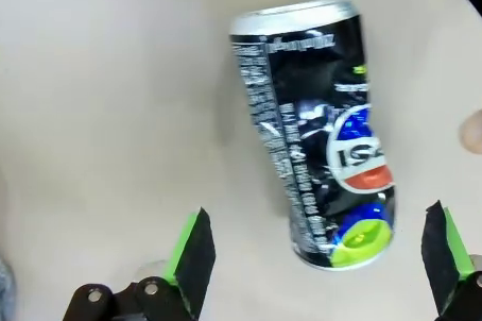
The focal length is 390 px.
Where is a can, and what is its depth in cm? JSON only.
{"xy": [319, 146], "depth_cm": 14.3}
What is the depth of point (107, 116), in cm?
16.1
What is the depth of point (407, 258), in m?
0.236
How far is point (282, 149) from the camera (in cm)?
14.4
